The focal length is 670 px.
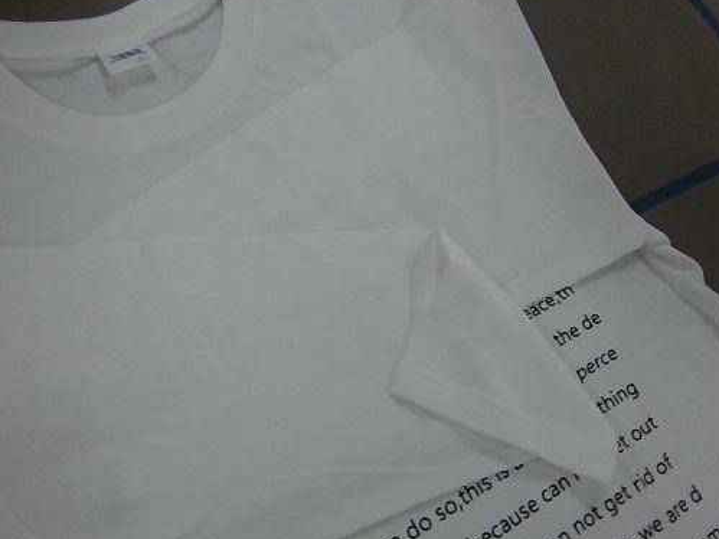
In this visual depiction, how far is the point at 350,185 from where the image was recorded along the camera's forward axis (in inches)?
16.17

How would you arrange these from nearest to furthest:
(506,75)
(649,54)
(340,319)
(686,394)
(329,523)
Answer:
(329,523) → (340,319) → (686,394) → (506,75) → (649,54)

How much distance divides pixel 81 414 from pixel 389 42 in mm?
303

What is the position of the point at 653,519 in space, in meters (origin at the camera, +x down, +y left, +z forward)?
(0.139, -0.164, 0.375)

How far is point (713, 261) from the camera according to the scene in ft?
1.467

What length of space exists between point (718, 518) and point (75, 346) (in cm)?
36.7

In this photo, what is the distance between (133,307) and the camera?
35.8 cm

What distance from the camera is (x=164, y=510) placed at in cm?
32.6

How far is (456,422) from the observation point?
0.370m

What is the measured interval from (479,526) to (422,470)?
4.1 centimetres

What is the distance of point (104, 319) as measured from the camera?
13.90 inches

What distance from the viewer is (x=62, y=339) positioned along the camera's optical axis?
0.345 m

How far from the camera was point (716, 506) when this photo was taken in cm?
38.5

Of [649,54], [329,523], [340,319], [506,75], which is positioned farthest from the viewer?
[649,54]

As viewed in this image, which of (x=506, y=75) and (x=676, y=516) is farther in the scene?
(x=506, y=75)

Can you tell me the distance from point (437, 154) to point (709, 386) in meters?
0.220

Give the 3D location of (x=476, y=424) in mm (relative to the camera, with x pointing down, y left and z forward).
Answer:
(85, -64, 371)

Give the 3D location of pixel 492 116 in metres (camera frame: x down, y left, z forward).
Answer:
(-0.103, -0.089, 0.451)

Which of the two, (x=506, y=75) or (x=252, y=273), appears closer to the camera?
(x=252, y=273)

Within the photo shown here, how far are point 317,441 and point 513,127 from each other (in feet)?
0.802

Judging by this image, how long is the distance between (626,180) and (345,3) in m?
0.228

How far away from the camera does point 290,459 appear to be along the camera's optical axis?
346 mm
